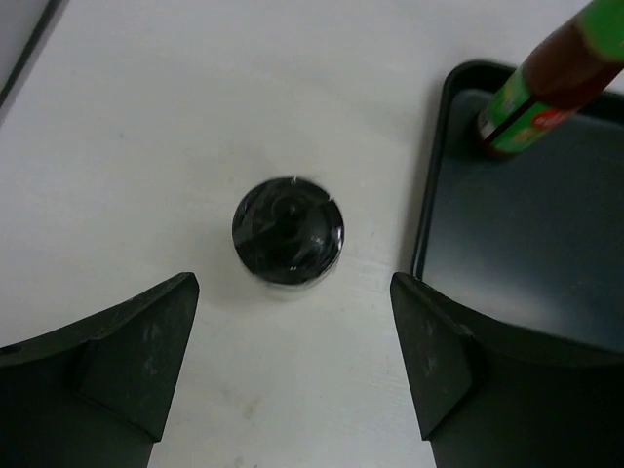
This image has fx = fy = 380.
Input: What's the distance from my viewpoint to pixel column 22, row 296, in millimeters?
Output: Estimated at 300 millimeters.
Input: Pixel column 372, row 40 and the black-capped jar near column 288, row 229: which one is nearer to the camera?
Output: The black-capped jar near column 288, row 229 is nearer the lens.
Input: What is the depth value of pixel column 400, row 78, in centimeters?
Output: Somewhere near 35.8 centimeters.
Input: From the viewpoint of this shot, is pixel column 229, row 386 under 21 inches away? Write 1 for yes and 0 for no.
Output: 1
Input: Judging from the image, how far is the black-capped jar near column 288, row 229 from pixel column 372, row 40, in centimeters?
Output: About 26.5 centimeters.
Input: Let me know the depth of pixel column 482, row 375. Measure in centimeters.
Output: It's roughly 7.3 centimeters from the lens.
